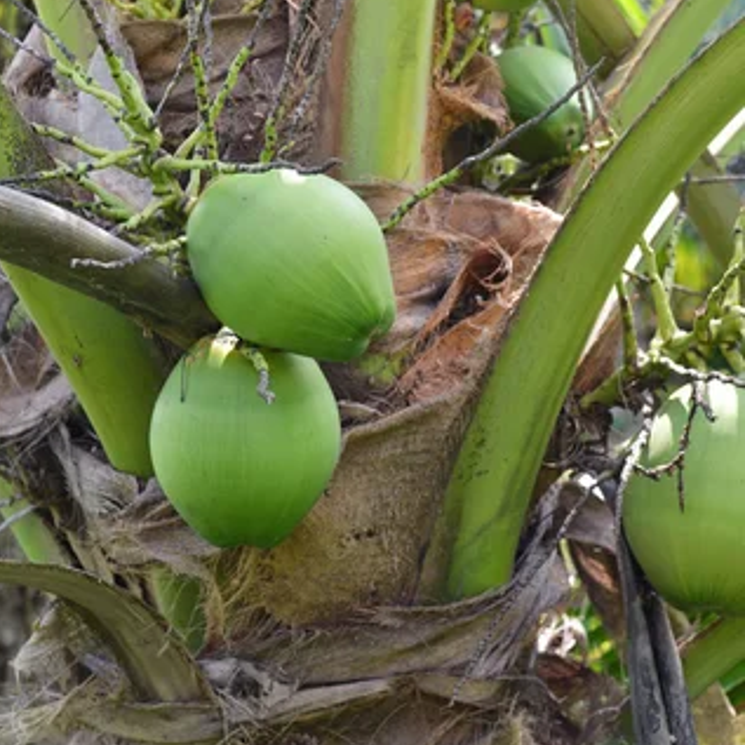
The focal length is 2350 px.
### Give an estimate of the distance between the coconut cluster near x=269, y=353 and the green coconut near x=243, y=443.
Roughly 0.10 m.

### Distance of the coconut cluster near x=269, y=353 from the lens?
Roughly 2.38 m.

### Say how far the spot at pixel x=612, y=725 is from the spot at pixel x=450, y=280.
Roughly 0.56 m.

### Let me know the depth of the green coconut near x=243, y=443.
Roughly 2.33 m.

